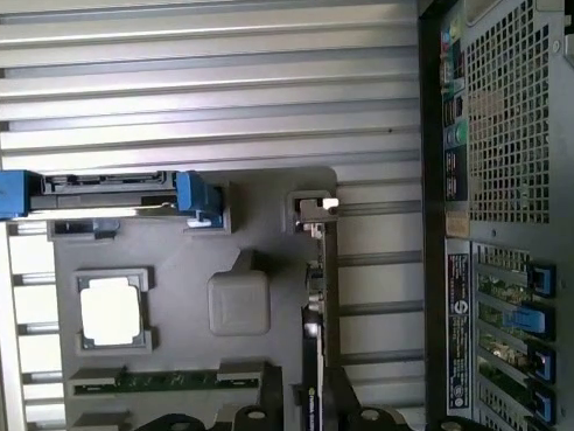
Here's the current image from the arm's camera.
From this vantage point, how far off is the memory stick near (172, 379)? 13.1 in
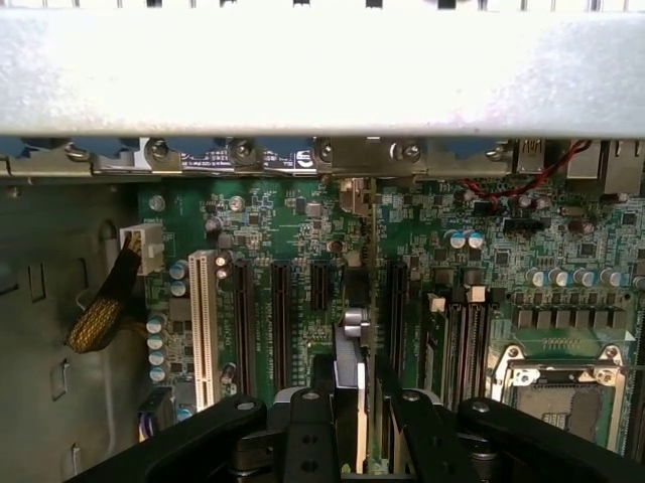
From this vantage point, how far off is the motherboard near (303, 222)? 8.2 in
